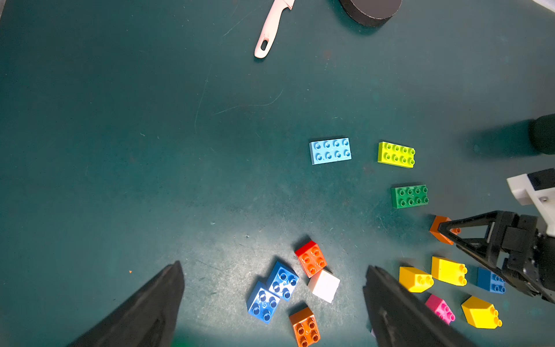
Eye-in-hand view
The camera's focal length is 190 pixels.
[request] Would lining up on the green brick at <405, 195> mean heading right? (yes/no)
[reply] Yes.
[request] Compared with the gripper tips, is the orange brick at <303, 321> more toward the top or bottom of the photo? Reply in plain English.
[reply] The orange brick at <303, 321> is closer to the bottom edge than the gripper tips.
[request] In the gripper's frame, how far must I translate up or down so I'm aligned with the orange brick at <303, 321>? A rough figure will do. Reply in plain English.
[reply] The up/down offset of the orange brick at <303, 321> from the tool axis, in the gripper's own frame, is 0.20m down.
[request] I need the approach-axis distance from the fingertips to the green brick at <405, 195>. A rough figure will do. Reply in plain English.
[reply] Projected onto the approach axis, the distance from the fingertips to the green brick at <405, 195> comes to 0.20m.
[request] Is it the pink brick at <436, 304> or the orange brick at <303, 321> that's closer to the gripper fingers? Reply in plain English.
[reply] The fingertips lie closer to one of the pink brick at <436, 304> and the orange brick at <303, 321>: the orange brick.
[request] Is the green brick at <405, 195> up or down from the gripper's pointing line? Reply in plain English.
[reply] In the gripper frame, the vertical direction toward the green brick at <405, 195> is down.
